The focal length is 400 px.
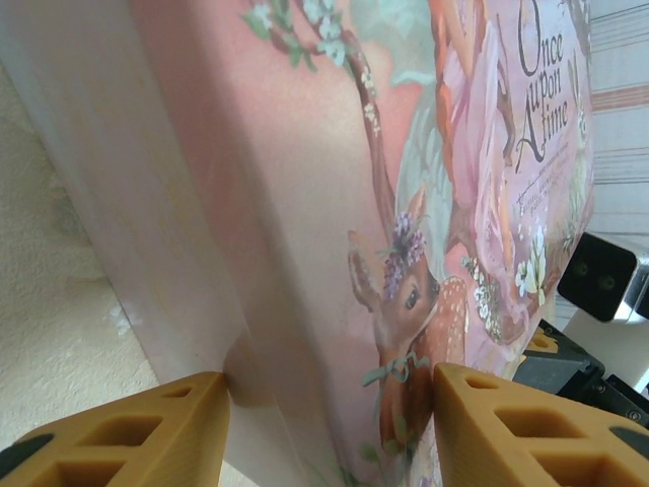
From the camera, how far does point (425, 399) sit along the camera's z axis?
8.9cm

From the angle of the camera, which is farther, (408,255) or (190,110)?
(408,255)

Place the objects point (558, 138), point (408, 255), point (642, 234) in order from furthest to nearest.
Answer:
point (642, 234), point (558, 138), point (408, 255)

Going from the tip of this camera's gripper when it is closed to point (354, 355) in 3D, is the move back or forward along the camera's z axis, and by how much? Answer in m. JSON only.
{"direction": "back", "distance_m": 0.024}

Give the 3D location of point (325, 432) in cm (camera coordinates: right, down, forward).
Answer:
(0.1, 3.4, 7.1)

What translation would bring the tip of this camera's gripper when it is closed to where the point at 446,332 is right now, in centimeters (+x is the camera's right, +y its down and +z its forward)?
(3.0, -1.2, 0.2)

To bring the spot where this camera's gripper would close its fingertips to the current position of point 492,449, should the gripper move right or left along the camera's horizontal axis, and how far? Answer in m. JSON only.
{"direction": "right", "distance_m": 0.025}

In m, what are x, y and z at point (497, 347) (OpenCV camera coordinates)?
(0.056, 0.034, 0.124)

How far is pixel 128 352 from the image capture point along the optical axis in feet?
0.401

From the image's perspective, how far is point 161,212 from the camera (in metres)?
0.074

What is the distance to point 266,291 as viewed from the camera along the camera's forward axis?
6.3 cm

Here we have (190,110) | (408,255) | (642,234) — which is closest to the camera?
(190,110)

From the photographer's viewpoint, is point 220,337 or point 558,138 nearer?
point 220,337

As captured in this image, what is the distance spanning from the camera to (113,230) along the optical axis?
9.6cm

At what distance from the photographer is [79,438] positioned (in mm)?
63

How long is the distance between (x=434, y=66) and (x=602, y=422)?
0.240 feet

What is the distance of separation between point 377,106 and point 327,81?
0.013 m

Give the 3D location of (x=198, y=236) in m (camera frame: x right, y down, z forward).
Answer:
(-0.021, -0.001, 0.069)

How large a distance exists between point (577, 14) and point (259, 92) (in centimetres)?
20.9

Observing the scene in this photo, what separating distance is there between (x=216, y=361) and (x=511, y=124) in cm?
11.3

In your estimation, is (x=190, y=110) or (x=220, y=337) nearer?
(x=190, y=110)

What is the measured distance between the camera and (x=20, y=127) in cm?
9.9

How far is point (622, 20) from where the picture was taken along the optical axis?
1.809 ft

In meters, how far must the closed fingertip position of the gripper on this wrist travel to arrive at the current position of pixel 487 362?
0.055

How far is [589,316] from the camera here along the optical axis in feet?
0.723

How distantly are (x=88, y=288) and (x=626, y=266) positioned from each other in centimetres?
24.1
